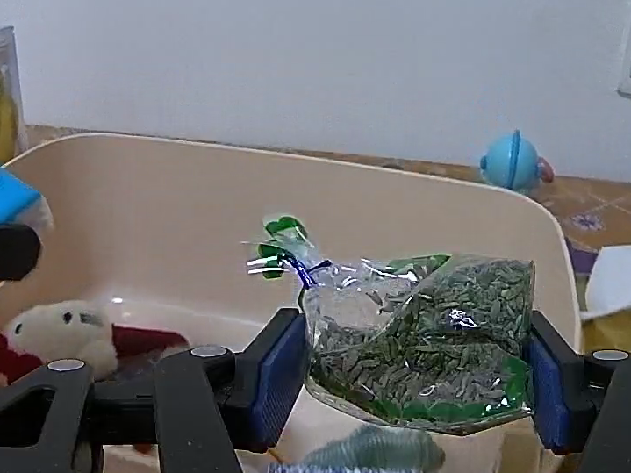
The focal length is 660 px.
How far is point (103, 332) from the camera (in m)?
0.317
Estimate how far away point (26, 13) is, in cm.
59.5
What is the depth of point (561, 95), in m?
0.602
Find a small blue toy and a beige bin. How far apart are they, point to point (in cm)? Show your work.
Small blue toy: at (512, 165), depth ≈ 52.3 cm
Beige bin: at (156, 221), depth ≈ 37.5 cm
Difference across the image ≈ 23.8 cm
Depth difference = 52.3 - 37.5 = 14.8 cm
Straight-line distance = √(difference across the image² + depth difference²) = √(23.8² + 14.8²) = 28.0 cm
